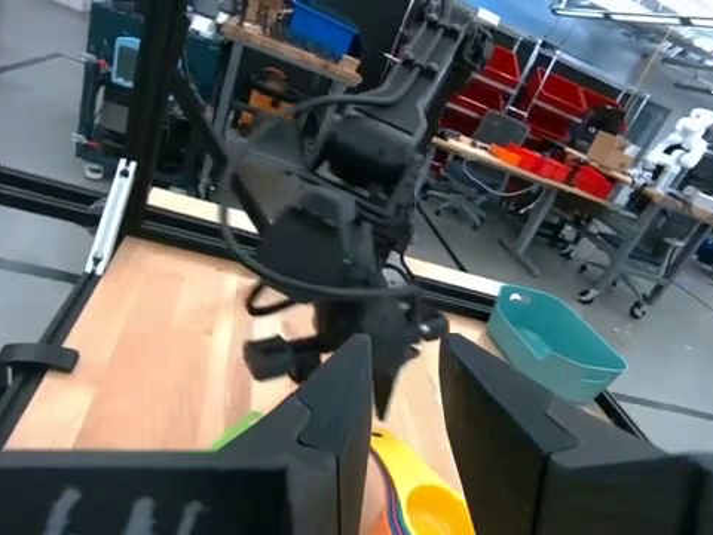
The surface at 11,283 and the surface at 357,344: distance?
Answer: 1966 millimetres
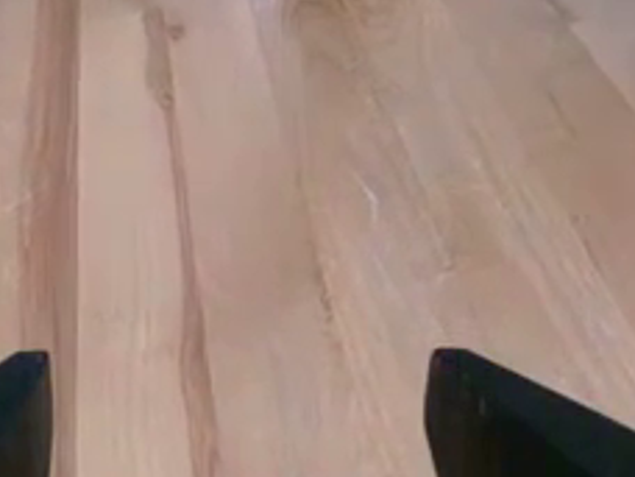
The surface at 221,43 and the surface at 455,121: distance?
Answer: 128 millimetres
